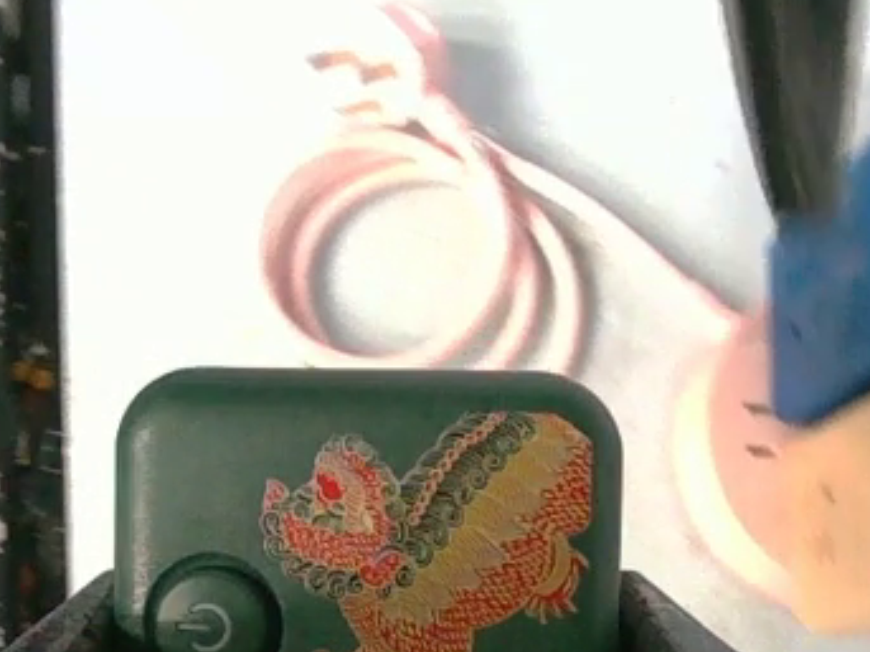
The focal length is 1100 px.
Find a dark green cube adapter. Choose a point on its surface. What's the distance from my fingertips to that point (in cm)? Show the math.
Where the fingertips would meet: at (368, 595), depth ≈ 14.9 cm
Dark green cube adapter: at (369, 513), depth ≈ 11.6 cm
Ahead = object depth − fingertip depth = 11.6 − 14.9 = -3.3 cm
Right of the fingertips ≈ 0.0 cm
Down from the fingertips ≈ -1.3 cm
Total distance = √(ahead² + right² + down²) = √((-3.3)² + 0.0² + (-1.3)²) = 3.5 cm
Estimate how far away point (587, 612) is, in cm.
11.4
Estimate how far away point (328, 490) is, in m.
0.116
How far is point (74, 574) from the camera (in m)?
0.323
